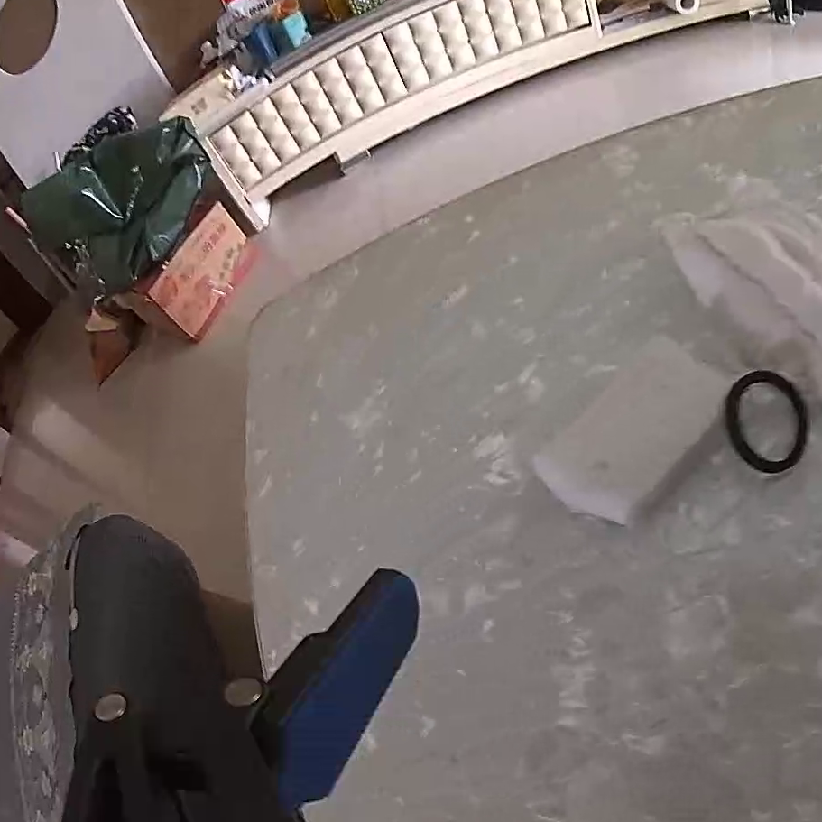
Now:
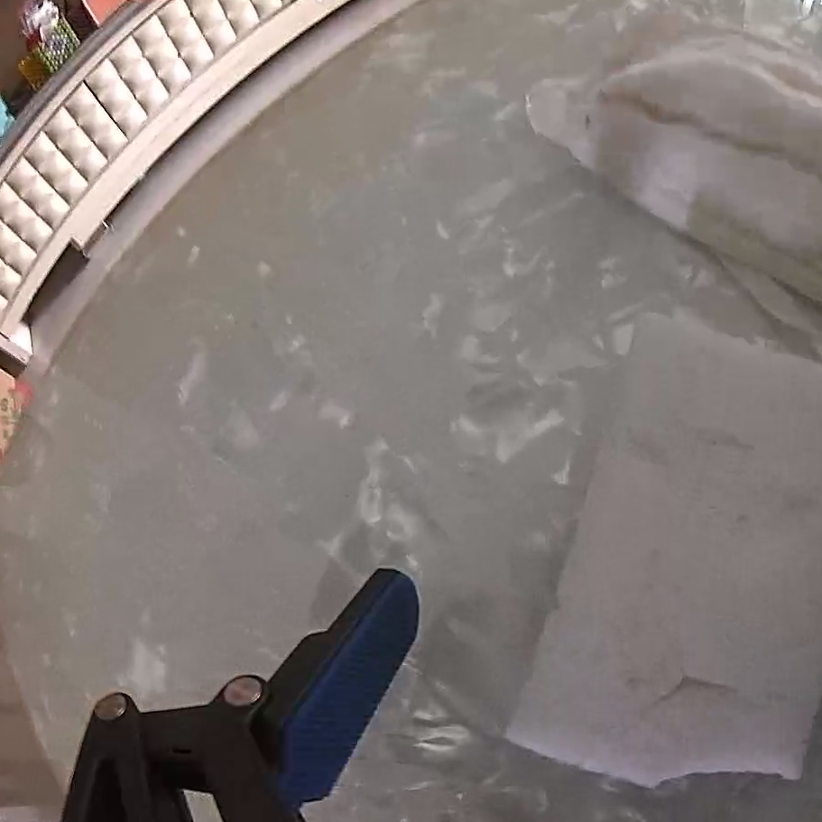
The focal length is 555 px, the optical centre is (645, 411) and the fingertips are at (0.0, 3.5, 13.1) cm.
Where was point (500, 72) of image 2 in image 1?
[666, 197]
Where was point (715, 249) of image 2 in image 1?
[717, 321]
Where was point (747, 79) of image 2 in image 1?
[757, 243]
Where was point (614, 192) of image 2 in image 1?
[685, 281]
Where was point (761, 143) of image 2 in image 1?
[752, 277]
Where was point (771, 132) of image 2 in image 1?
[756, 272]
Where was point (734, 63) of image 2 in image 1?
[759, 232]
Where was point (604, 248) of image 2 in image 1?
[668, 306]
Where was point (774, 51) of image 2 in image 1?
[800, 227]
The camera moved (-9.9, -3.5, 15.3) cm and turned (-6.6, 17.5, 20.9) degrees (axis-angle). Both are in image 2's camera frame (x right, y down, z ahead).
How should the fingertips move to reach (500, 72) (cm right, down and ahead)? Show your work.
Same point in image 1: (666, 197)
Lens distortion: too large to triangulate
Depth by eye ≈ 17.3 cm
Right of the camera ≈ -5.4 cm
Down from the camera ≈ -12.6 cm
Offset = (right, down, depth) − fingertips = (-5.4, -12.6, 17.3) − (0.0, 3.5, 13.1) = (-5.4, -16.1, 4.2) cm
Is that point where the fingertips would close? no
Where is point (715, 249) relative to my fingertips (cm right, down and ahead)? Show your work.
Same point in image 1: (717, 321)
Lens distortion: small
With the camera's turn undone = (717, 321) rotated by (6.6, -17.5, -20.9) degrees = (498, 263)
Shift in x = 498 − 715 = -217 px
Pixels from centre = 498 − 645 = -147 px
Depth = (focal length × move right − pixels from centre × move ahead) / shift = (555 × (-9.9) − (-147) × 15.3) / (-217) = (-5494.5 − (-2249.1)) / (-217) = -3245.4 / (-217) = 15.0 cm
Right of the camera ≈ 1.9 cm
Down from the camera ≈ -4.5 cm
Offset = (right, down, depth) − fingertips = (1.9, -4.5, 15.0) − (0.0, 3.5, 13.1) = (1.9, -8.0, 1.9) cm
Is that point where the fingertips would close? no
